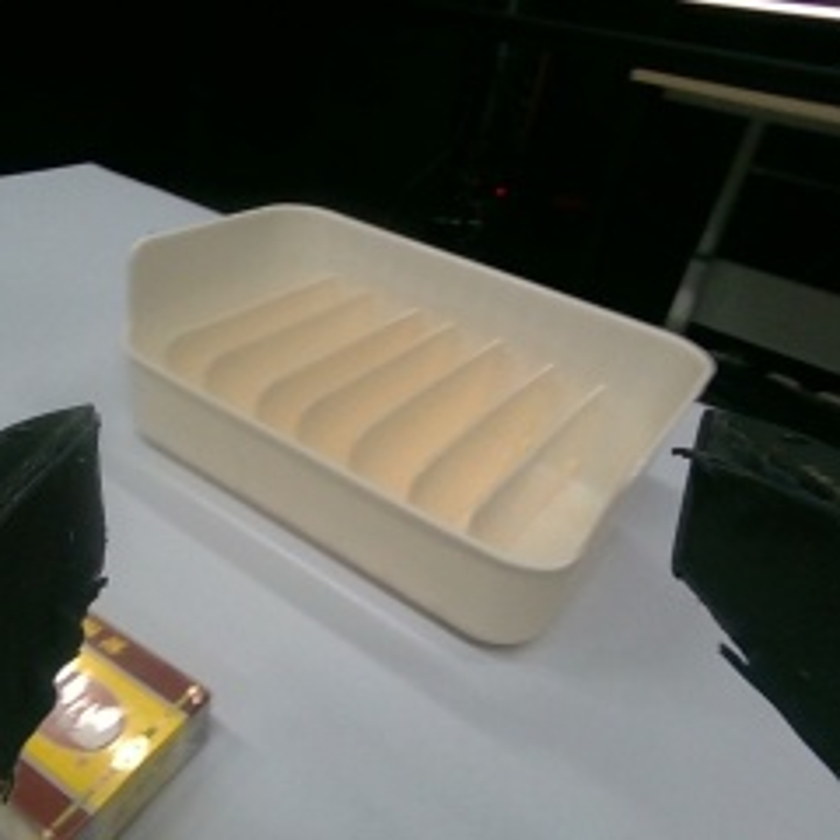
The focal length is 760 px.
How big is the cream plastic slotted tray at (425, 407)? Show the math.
True size ≈ 24.8 cm
Edge pixels: (169, 234), (608, 509)
Size in the image = √((608 − 169)² + (509 − 234)²) = 518 px
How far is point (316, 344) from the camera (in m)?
0.37
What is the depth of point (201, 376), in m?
0.35
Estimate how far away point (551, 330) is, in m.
0.36
